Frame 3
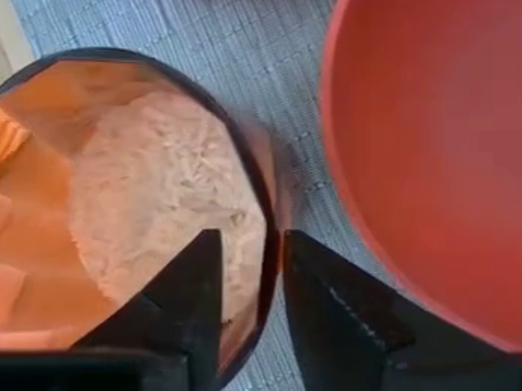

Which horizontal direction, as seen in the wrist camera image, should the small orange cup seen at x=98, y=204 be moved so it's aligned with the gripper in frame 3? right
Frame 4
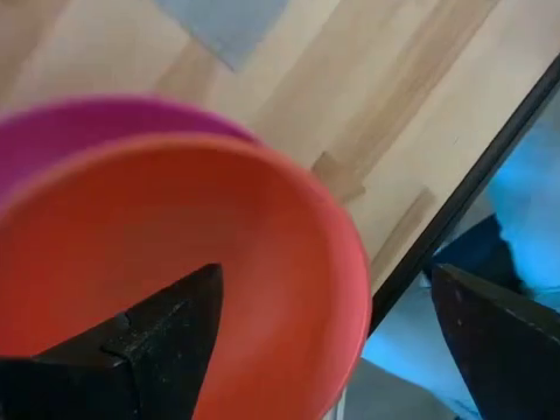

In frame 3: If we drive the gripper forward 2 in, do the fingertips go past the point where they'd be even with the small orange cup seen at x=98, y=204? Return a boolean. true
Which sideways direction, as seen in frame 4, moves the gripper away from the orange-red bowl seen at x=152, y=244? right
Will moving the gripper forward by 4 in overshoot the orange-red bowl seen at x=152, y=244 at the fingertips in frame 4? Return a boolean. true
